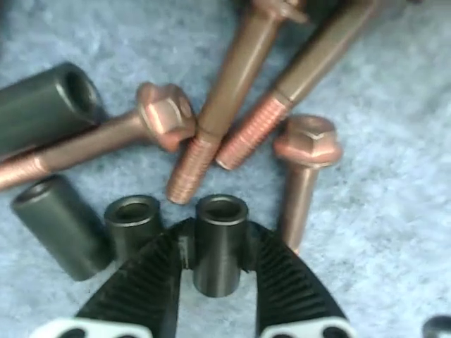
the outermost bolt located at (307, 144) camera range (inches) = 3
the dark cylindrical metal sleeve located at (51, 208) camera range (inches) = 4
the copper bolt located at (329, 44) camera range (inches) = 3
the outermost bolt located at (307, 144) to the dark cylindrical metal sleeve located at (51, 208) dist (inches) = 3
